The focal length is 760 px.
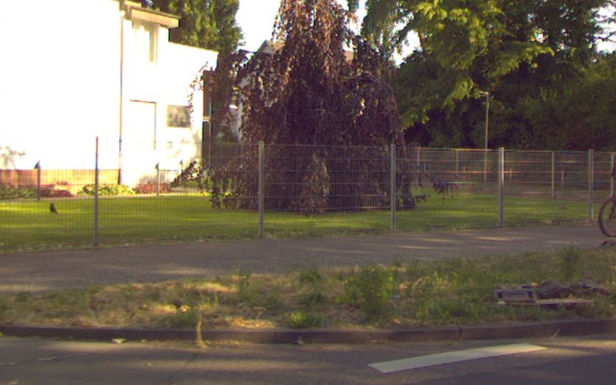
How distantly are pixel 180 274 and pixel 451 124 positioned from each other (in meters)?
32.9

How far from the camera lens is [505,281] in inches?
281

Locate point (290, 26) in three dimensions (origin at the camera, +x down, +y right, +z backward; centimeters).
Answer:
(-419, -44, -1976)

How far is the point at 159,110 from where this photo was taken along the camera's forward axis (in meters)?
30.0

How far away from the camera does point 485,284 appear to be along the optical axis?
287 inches

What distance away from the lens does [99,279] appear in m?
8.10

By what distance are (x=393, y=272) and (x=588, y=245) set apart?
3.38 m

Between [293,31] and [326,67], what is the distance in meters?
1.54

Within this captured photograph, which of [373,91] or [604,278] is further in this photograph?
[373,91]

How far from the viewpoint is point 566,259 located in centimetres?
781

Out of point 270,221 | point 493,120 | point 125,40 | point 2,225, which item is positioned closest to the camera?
point 2,225

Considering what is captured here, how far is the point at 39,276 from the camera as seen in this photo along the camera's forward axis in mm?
8411

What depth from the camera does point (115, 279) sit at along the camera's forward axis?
8024mm

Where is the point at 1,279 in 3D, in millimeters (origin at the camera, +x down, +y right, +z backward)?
(835, -3068, -8018)

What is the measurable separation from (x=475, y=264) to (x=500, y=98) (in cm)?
3178

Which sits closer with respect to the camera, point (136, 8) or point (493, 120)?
point (136, 8)

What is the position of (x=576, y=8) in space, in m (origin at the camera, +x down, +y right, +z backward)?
(-9.15, 13.87, -37.44)

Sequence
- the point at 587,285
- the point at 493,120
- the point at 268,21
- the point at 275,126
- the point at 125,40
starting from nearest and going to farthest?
the point at 587,285 → the point at 268,21 → the point at 275,126 → the point at 125,40 → the point at 493,120

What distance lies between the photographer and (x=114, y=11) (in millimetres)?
27821

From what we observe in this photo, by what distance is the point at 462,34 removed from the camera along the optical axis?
37.8 metres

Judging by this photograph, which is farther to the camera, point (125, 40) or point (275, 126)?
point (125, 40)

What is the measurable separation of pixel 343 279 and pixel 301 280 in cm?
88

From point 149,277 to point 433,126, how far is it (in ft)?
109
